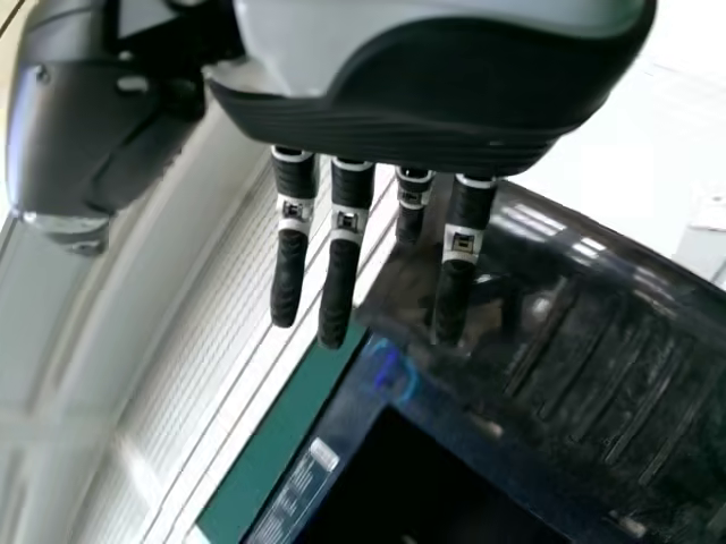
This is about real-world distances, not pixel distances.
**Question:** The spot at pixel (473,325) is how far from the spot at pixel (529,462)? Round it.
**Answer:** ~7 centimetres

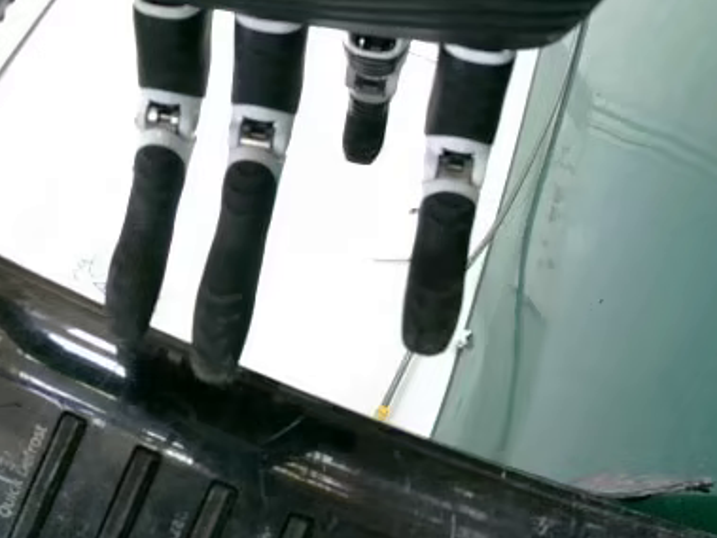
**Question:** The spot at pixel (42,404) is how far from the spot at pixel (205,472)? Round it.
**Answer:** ~4 centimetres

